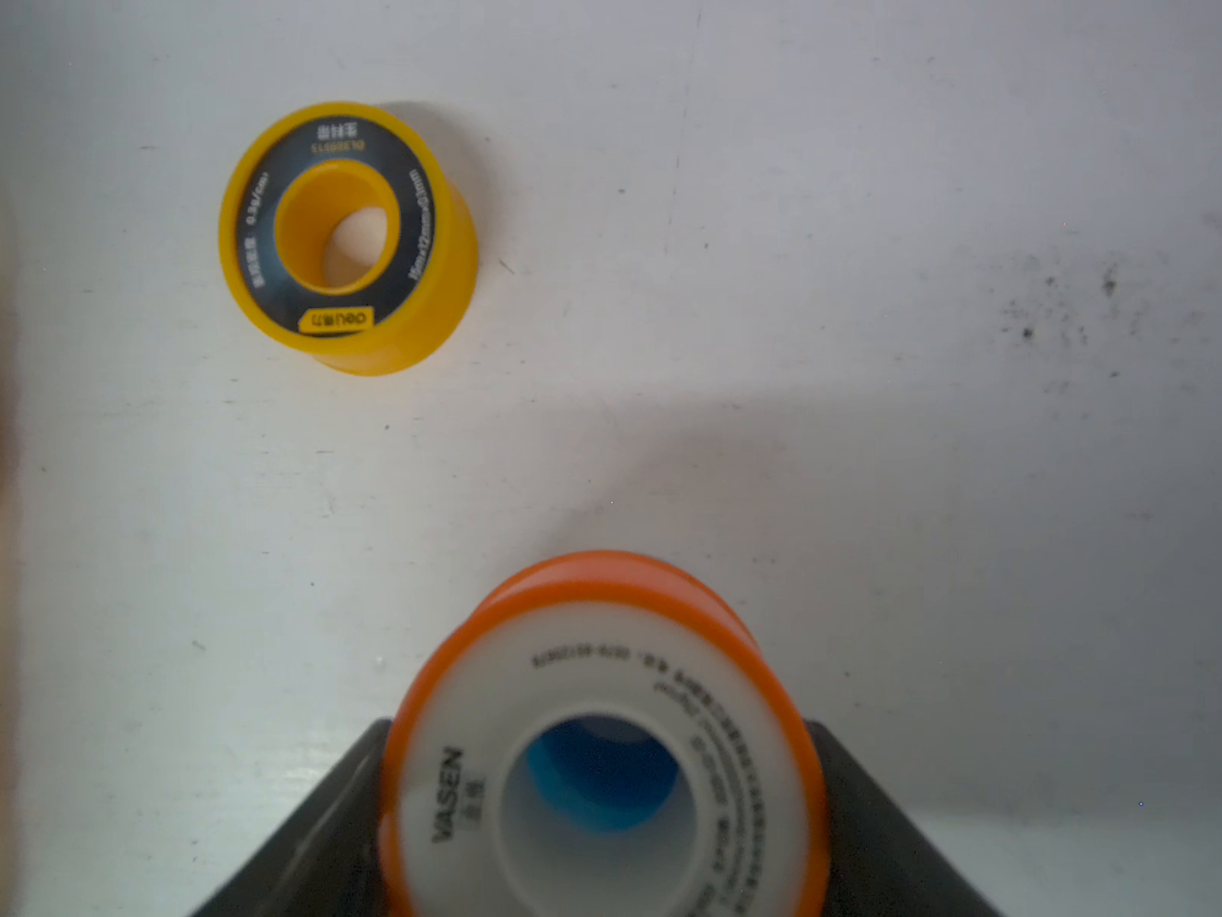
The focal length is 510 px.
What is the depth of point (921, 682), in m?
0.121
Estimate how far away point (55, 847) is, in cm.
13.2
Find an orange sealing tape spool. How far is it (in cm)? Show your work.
Location: (603, 659)
Edges: (390, 733), (809, 733)
Apparent span = 809 - 390 = 419 px
True span ≈ 5.9 cm
Depth = focal length · true span / apparent span = 510 · 5.9 / 419 = 7.2 cm
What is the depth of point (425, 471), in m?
0.131
